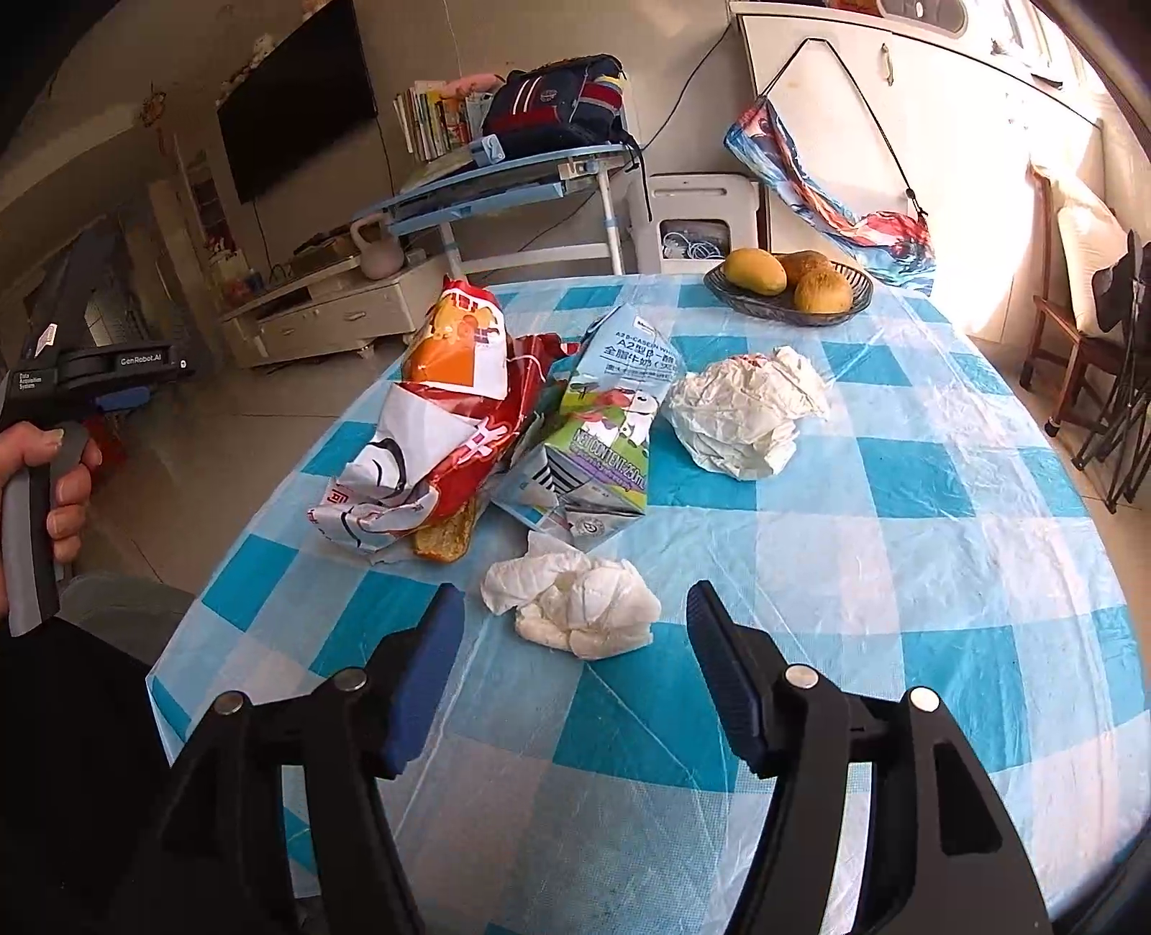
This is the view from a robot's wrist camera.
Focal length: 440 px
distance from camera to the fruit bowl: 11.3 inches.
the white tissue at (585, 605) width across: 1.3 inches.
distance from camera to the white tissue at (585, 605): 5.5 inches.
